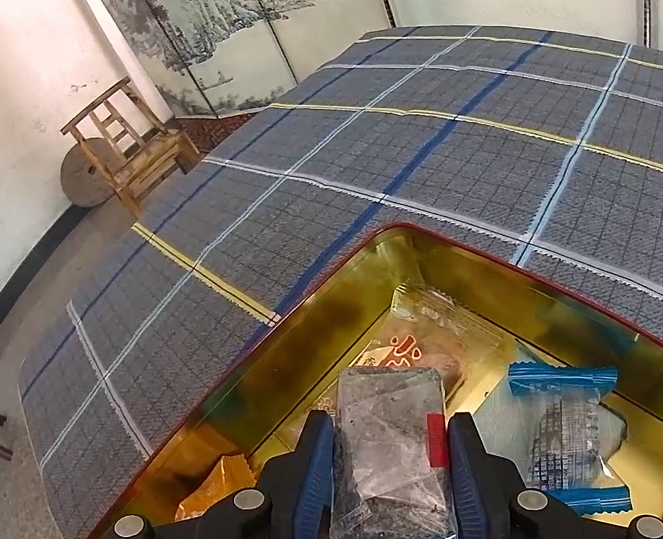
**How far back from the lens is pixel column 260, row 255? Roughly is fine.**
About 28 centimeters from the camera.

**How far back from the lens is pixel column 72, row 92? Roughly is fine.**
About 220 centimeters from the camera.

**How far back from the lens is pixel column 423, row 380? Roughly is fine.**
About 11 centimeters from the camera.

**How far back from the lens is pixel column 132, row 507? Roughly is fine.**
About 13 centimeters from the camera.

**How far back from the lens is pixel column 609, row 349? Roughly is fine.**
About 12 centimeters from the camera.

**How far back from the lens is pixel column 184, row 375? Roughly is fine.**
About 23 centimeters from the camera.

